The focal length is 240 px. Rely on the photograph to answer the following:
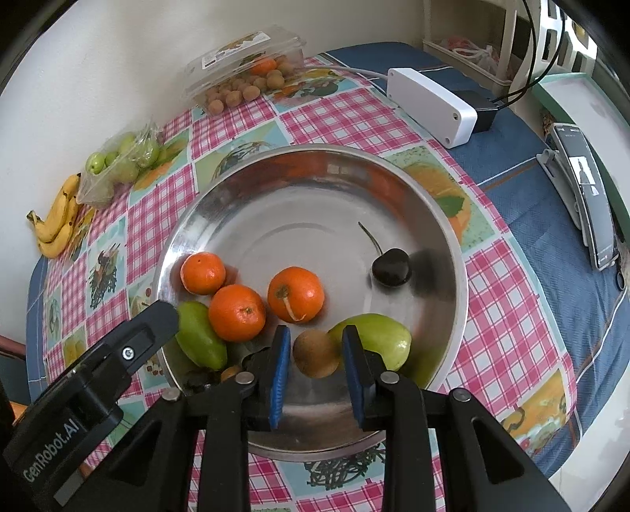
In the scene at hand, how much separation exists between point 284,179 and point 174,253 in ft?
0.38

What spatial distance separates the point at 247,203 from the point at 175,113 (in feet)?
1.08

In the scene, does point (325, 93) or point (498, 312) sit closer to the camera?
point (498, 312)

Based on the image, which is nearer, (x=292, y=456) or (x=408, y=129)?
(x=292, y=456)

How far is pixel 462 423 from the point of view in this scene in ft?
0.17

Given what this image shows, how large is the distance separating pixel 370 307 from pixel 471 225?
0.356ft

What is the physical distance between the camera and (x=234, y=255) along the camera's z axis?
19.8 centimetres

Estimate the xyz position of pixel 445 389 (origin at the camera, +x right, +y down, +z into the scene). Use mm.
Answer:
(90, 81, 132)

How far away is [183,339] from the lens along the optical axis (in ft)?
0.49

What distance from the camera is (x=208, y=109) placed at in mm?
276

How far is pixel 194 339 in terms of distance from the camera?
14.8 cm

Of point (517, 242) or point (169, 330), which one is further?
point (517, 242)

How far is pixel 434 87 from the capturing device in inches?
6.62

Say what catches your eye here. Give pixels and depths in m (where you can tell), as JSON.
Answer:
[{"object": "checked tablecloth", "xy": [335, 114], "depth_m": 0.233}, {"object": "dark cherry", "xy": [392, 266], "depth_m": 0.149}, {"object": "steel bowl", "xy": [299, 213], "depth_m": 0.197}, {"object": "small brown fruit", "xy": [315, 355], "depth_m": 0.116}, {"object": "stand", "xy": [566, 186]}, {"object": "white box", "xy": [429, 104], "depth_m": 0.178}]

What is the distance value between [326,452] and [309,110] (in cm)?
32.3

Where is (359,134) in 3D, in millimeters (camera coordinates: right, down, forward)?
(47, -140, 217)

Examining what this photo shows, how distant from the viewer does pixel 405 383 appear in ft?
0.24

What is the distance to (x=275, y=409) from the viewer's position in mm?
71
